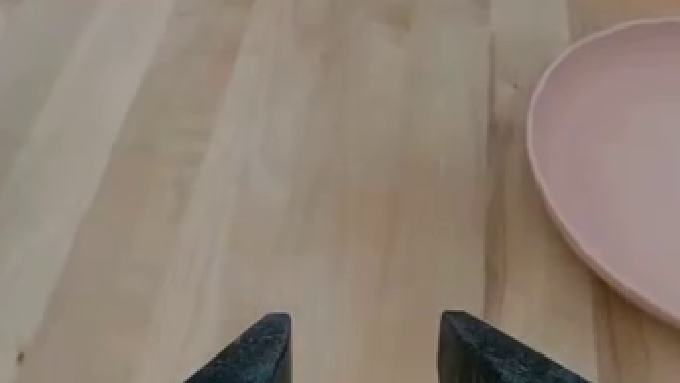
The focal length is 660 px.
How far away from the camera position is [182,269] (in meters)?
0.29

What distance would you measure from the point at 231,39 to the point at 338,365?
0.669 ft

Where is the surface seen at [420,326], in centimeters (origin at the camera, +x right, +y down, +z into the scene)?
(3.3, 5.7, 27.4)

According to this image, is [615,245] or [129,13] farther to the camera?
[129,13]

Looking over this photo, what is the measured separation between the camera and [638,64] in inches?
14.25

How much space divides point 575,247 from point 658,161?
0.279ft

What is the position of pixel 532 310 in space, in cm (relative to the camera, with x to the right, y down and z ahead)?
(8.1, 5.1, 28.1)

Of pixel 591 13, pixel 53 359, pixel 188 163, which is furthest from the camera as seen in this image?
pixel 591 13

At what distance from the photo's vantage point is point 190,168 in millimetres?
321

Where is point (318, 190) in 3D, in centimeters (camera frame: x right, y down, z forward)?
(-1.1, 0.0, 31.6)

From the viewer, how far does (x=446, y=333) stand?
0.334 feet

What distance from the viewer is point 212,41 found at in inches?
14.84

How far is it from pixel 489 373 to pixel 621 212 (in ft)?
0.84

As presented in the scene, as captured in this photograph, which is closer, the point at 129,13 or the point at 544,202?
the point at 544,202

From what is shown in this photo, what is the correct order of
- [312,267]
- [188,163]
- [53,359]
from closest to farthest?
1. [53,359]
2. [312,267]
3. [188,163]

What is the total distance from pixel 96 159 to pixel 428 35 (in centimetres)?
19.6

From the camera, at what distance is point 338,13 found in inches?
15.57

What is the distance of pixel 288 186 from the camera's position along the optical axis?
0.32 metres

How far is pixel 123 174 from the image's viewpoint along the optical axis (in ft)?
1.04

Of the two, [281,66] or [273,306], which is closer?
[273,306]

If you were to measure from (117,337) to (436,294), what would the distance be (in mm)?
136

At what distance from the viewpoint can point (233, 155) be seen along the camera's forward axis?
0.33m

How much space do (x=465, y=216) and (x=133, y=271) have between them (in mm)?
153
